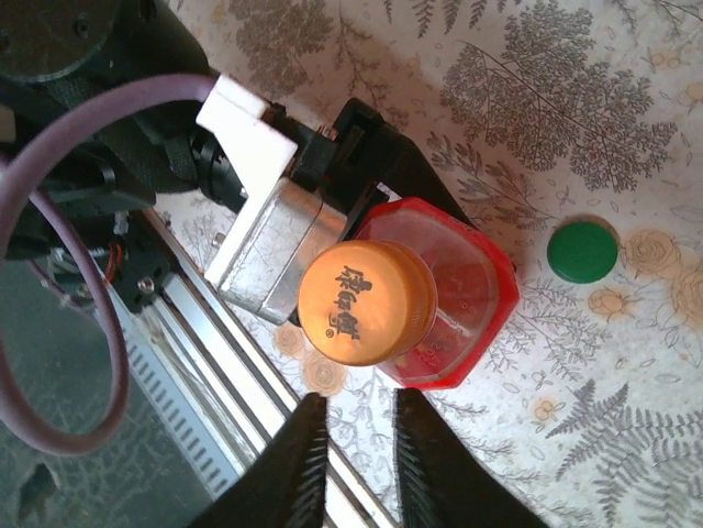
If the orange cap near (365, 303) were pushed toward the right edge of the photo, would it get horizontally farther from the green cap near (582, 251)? No.
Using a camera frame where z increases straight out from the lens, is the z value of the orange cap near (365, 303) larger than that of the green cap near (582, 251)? No.
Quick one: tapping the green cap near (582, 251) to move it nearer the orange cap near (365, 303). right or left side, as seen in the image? Right.
